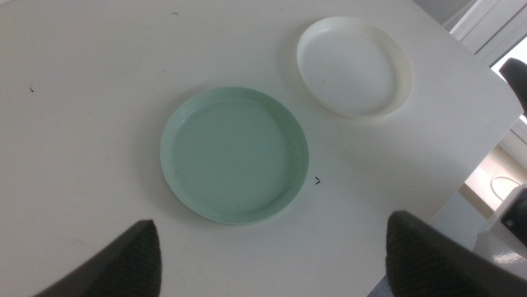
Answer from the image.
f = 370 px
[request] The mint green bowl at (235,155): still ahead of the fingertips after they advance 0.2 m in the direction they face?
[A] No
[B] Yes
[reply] [B] Yes
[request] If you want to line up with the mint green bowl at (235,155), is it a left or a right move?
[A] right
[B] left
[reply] [B] left
